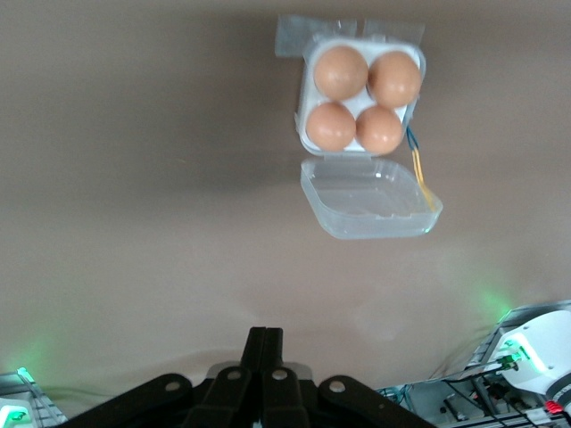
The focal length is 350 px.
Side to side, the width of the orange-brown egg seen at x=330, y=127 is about 4.0 centimetres.
